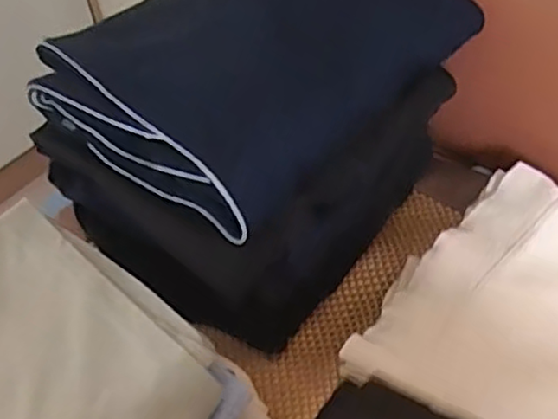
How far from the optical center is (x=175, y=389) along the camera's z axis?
0.421 m

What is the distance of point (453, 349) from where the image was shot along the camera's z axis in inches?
19.22

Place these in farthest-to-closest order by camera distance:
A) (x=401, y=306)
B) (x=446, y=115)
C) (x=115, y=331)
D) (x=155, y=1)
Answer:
(x=446, y=115)
(x=155, y=1)
(x=401, y=306)
(x=115, y=331)

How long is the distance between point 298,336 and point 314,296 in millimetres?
36

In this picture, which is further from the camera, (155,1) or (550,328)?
(155,1)

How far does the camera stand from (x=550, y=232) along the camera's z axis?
521 mm

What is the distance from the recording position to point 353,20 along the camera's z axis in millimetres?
529

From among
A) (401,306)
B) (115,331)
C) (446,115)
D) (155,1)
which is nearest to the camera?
(115,331)

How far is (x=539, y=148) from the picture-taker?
638 millimetres

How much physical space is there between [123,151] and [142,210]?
0.047 meters

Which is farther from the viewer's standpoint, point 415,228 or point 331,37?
point 415,228

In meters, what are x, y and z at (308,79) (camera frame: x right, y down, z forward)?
(0.022, -0.096, 0.491)

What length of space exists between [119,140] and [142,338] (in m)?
0.147

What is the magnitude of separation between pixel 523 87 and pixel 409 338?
28.8 centimetres

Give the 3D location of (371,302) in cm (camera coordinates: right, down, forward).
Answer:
(8.0, 8.0, 57.8)

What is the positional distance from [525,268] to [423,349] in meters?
0.104

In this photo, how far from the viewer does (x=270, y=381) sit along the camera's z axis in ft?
1.742

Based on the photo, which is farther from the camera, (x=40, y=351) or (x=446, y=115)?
(x=446, y=115)

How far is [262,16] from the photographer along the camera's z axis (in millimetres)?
553

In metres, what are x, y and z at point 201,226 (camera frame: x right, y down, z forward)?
(-0.056, 0.012, 0.480)

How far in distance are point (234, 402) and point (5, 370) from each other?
0.162 m

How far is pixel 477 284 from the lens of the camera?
20.24 inches

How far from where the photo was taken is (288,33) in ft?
1.746
